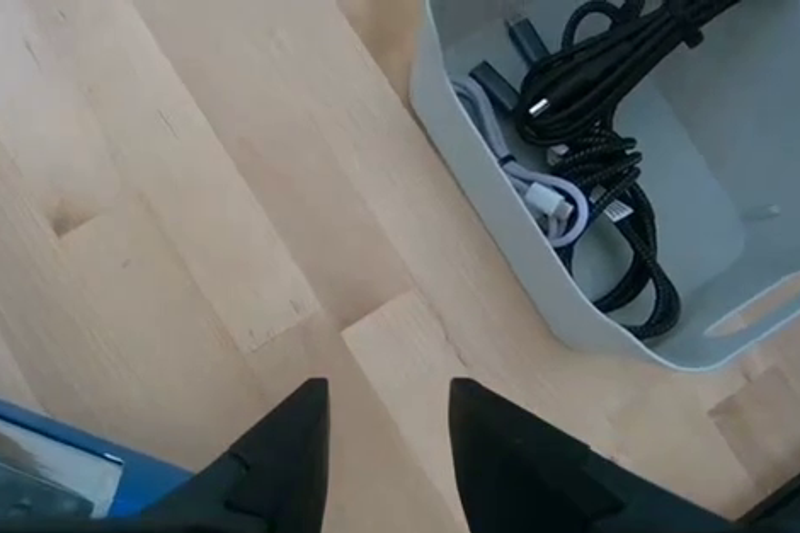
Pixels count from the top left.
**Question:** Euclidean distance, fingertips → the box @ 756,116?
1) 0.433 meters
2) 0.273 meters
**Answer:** 2)

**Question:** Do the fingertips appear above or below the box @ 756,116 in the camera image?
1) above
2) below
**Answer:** 2)

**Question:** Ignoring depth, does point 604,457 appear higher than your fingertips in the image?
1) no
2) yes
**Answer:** 1)

